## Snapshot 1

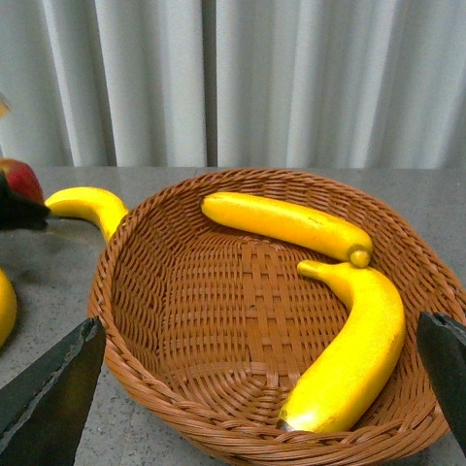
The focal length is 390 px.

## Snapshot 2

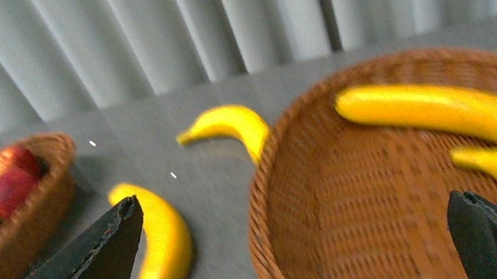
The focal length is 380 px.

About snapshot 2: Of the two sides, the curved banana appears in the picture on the left.
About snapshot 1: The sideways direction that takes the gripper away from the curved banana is left.
